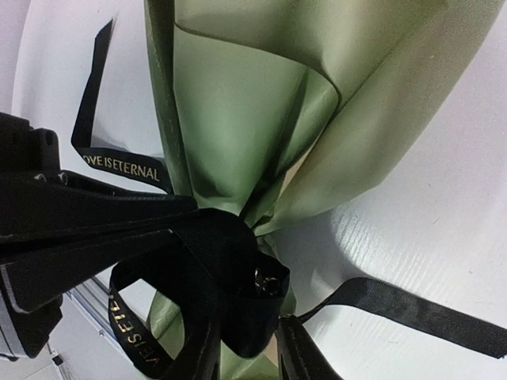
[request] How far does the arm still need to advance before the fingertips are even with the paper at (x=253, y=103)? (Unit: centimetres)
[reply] 3.5 cm
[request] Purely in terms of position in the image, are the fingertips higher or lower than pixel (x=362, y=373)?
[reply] higher
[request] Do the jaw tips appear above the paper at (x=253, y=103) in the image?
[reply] no
